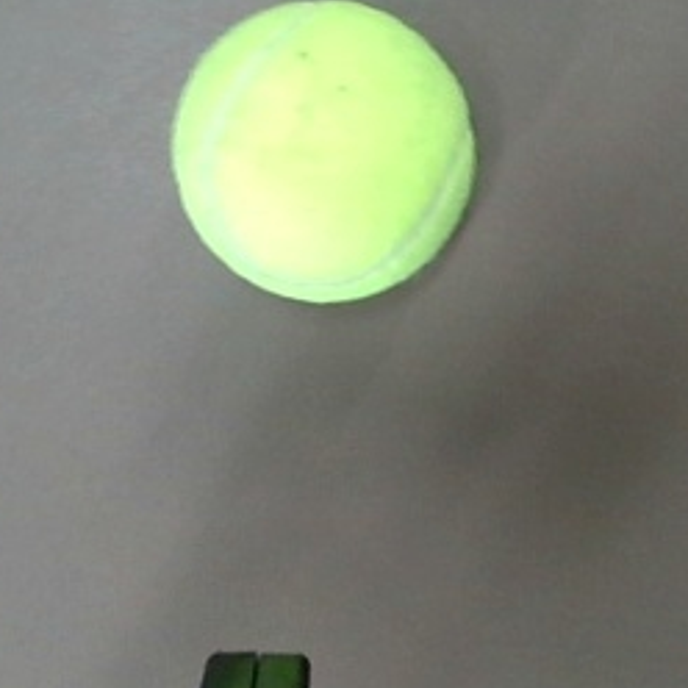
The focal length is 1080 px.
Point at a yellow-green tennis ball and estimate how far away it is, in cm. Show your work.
Position in the image: (323, 131)
Opposite edges: (173, 151), (473, 151)
Size in the image = 473 - 173 = 300 px
Physical size ≈ 6.4 cm
Distance from the camera = focal length · physical size / size in the image = 1080 · 6.4 / 300 = 23.0 cm
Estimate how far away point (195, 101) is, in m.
0.229
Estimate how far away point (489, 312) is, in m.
0.270
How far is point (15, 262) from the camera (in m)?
0.271
